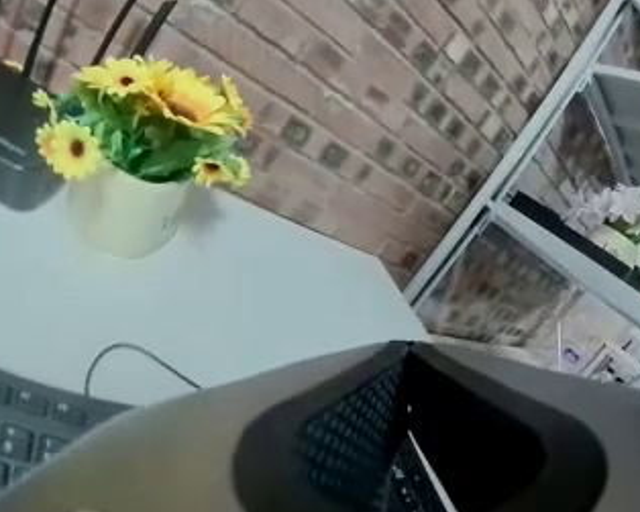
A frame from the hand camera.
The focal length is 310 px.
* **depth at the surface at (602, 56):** 48.3 cm
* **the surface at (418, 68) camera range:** 45.5 cm
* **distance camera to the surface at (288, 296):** 39.7 cm
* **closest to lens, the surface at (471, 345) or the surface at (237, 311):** the surface at (237, 311)
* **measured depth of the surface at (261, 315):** 34.4 cm
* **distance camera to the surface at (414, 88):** 47.7 cm
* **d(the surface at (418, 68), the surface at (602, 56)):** 61.0 cm
